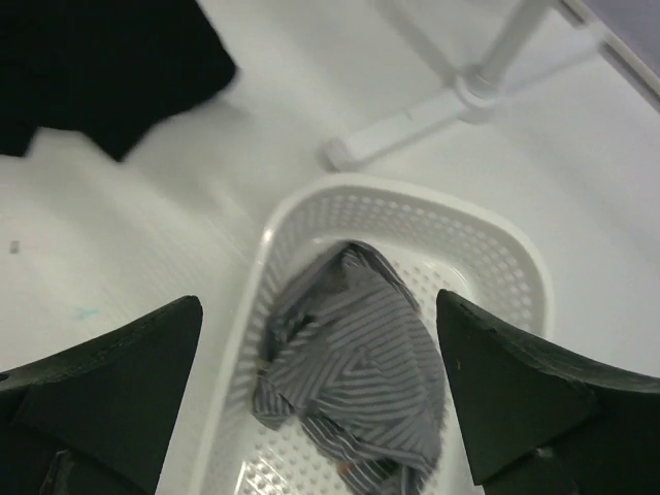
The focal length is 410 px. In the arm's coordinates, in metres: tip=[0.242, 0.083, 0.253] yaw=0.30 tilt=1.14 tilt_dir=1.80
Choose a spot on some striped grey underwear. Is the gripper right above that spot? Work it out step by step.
Striped grey underwear: pixel (352, 358)
Where the gripper would land: (289, 334)
Gap right in the image ~ 0.044 m
Gap up in the image ~ -0.020 m
Image right, in the arm's axes = (cos(yaw), sin(yaw)) = (cos(0.30), sin(0.30)) = (0.955, 0.296)
Image up, in the arm's axes = (-sin(yaw), cos(yaw)) = (-0.296, 0.955)
Move = gap right * image right + gap up * image up = 0.044 * (0.955, 0.296) + (-0.020) * (-0.296, 0.955) = (0.048, -0.006) m
New position = tip + move = (0.242, 0.083) + (0.048, -0.006) = (0.290, 0.077) m
Length of the move = sqrt(0.048**2 + (-0.006)**2) = 0.048 m
Lined up (within 0.02 m)? 0.048 >= 0.02, so no
